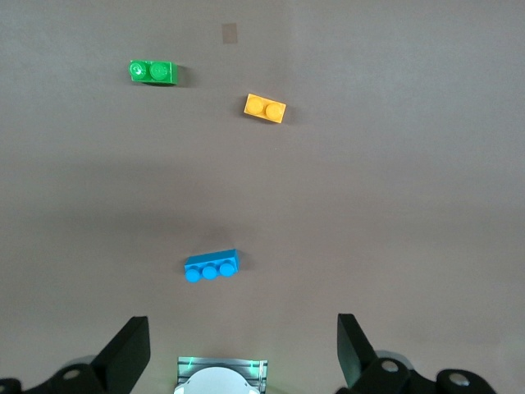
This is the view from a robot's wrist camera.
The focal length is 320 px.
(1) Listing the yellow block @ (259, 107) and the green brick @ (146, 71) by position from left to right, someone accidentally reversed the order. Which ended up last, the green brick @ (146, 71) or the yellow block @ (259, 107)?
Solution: The green brick.
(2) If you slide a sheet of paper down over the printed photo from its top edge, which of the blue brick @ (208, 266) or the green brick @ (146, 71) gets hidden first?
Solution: The green brick.
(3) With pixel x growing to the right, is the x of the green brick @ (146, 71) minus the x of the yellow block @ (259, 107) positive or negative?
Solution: Negative.
